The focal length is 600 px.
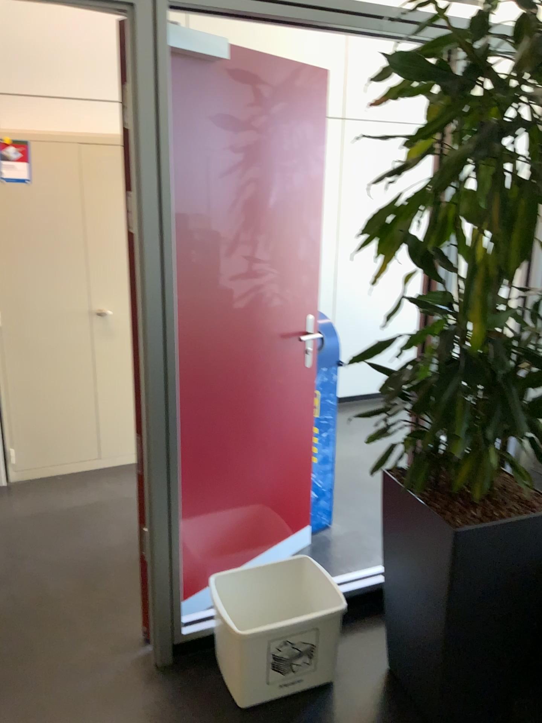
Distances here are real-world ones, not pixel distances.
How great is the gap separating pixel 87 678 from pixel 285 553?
3.14 feet

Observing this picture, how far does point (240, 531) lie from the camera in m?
2.49

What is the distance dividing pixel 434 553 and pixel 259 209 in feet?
4.35

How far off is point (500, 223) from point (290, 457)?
1.51 m

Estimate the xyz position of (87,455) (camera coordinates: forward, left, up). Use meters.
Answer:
(3.62, 1.09, -0.61)

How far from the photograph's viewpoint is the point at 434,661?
6.00 ft

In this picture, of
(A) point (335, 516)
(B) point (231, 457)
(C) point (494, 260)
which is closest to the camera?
(C) point (494, 260)

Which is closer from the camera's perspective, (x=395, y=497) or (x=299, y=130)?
(x=395, y=497)

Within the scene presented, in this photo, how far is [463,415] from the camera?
1635 millimetres

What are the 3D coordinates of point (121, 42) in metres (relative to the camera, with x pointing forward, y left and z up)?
(1.78, 0.44, 0.92)

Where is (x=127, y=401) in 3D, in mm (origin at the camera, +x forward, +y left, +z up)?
(3648, 864, -287)

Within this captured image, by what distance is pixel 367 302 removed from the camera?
15.3ft

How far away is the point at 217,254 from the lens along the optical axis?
2.13 meters

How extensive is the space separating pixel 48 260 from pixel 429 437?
2390mm

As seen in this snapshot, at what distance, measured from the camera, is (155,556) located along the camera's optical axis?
2082 millimetres

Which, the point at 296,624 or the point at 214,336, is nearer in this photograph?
the point at 296,624

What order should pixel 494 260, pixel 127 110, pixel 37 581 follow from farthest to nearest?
1. pixel 37 581
2. pixel 127 110
3. pixel 494 260

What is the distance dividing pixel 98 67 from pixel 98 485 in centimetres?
245

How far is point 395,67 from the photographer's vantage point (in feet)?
4.77

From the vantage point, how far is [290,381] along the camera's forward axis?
2.57 metres

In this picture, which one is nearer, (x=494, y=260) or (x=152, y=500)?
(x=494, y=260)

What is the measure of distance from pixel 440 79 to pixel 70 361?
2.60 meters

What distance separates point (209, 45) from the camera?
189 cm
